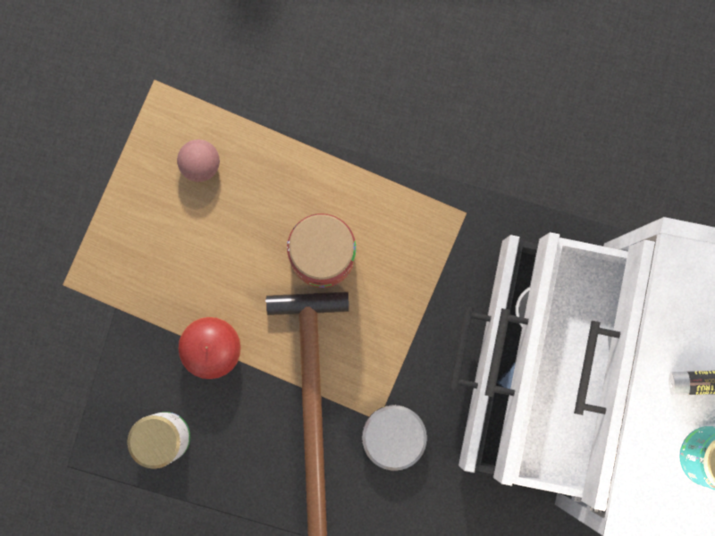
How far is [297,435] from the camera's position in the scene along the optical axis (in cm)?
179.2

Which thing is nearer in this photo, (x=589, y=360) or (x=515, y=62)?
(x=589, y=360)

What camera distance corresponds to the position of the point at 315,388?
1.772 m

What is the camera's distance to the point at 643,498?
146.5 centimetres

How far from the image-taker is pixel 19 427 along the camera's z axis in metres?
2.479

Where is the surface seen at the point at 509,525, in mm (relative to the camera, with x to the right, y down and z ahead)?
(204, 345, 1788)

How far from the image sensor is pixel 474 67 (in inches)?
100.02

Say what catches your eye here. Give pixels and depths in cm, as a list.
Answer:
- can (394, 437): 175.9 cm
- hammer (311, 390): 177.1 cm

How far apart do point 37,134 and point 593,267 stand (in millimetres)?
1251

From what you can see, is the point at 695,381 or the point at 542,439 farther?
the point at 542,439

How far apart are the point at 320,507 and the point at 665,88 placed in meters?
1.204

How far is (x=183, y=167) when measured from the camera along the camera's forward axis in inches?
69.56

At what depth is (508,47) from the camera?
8.347ft

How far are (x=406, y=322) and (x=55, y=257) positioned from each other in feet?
3.102

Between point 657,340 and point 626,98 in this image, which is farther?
point 626,98

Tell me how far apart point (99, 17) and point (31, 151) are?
286 mm

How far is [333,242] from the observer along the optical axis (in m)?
1.670

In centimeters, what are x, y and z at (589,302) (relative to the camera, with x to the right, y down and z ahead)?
(29.3, 4.3, 168.5)
